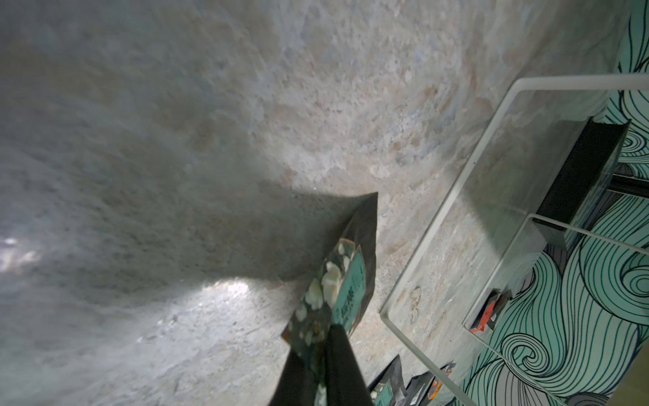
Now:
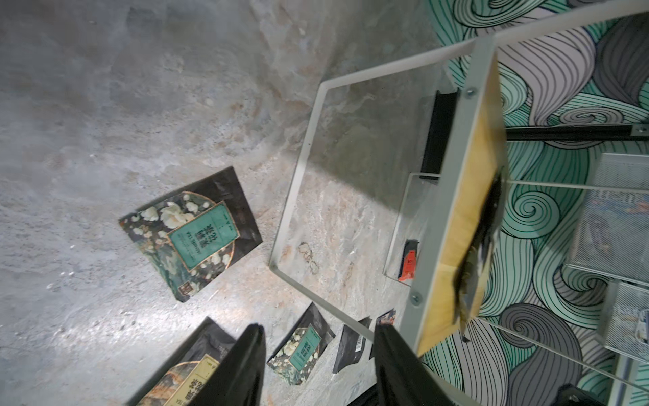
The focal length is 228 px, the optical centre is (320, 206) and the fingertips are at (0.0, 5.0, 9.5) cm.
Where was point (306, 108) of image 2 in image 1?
[489, 112]
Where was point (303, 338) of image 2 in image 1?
[379, 396]
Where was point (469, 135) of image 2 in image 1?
out of view
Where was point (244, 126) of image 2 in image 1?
[427, 124]
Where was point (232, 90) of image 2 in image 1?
[437, 64]
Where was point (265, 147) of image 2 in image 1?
[434, 158]
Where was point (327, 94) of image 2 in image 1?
[514, 98]
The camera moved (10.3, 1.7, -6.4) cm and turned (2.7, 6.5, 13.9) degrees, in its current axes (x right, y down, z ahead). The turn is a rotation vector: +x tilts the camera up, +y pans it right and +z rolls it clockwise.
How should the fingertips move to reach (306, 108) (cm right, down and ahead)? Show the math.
Same point in image 1: (489, 112)
Lens distortion: small
Without the rotation = (489, 112) rotated by (-2.7, -6.5, -13.9) degrees = (426, 99)
Disparity in x = 426 − 306 = 120 px
Pixels from centre = 426 − 320 = 106 px
Depth = (focal length × move right − pixels from centre × move ahead) ÷ disparity = (228 × 10.3 − 106 × (-6.4)) ÷ 120 = (2348.4 − (-678.4)) ÷ 120 = 3026.8 ÷ 120 = 25.2 cm
Right of the camera ≈ -1.5 cm
Down from the camera ≈ -10.2 cm
Offset = (right, down, depth) − fingertips = (-1.5, -10.2, 25.2) − (0.0, 5.0, 9.5) = (-1.5, -15.2, 15.7) cm
Would closing now pinch that exact spot? no
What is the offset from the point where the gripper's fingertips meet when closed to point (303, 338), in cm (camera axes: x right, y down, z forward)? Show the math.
Same point in image 1: (379, 396)
Lens distortion: small
Without the rotation = (379, 396) rotated by (-2.7, -6.5, -13.9) degrees = (399, 391)
Disparity in x = 399 − 303 = 96 px
Pixels from centre = 399 − 320 = 79 px
Depth = (focal length × move right − pixels from centre × move ahead) ÷ disparity = (228 × 10.3 − 79 × (-6.4)) ÷ 96 = (2348.4 − (-505.6)) ÷ 96 = 2854 ÷ 96 = 29.7 cm
Right of the camera ≈ -2.2 cm
Down from the camera ≈ 16.1 cm
Offset = (right, down, depth) − fingertips = (-2.2, 16.1, 29.7) − (0.0, 5.0, 9.5) = (-2.2, 11.1, 20.2) cm
Would closing now pinch that exact spot? no
